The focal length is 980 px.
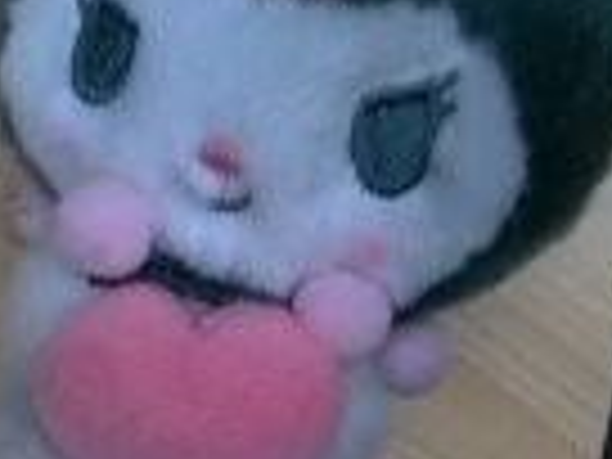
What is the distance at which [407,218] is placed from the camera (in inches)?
4.04

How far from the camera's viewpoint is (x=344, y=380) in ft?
0.347

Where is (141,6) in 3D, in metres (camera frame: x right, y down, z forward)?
(-0.017, -0.022, 0.098)

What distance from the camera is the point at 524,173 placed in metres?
0.103

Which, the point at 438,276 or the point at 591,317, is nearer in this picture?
the point at 438,276

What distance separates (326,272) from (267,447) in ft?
0.063

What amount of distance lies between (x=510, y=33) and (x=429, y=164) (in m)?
0.014

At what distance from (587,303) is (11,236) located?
3.47 inches

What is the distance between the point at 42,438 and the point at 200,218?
0.029 metres

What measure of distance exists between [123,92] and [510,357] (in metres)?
0.083

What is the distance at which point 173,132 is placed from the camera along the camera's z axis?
0.099 meters

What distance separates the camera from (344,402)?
0.347 feet

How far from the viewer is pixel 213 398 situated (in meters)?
0.097

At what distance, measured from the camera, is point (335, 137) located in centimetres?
9.9

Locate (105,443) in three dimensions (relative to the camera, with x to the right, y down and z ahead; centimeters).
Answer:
(-2.0, 2.1, 9.6)

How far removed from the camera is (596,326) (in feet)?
0.526

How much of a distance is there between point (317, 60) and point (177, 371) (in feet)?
0.109

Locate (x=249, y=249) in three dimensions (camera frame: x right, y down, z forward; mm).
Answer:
(-6, 2, 102)

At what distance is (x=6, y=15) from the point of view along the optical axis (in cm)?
10.3

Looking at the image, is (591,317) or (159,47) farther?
(591,317)
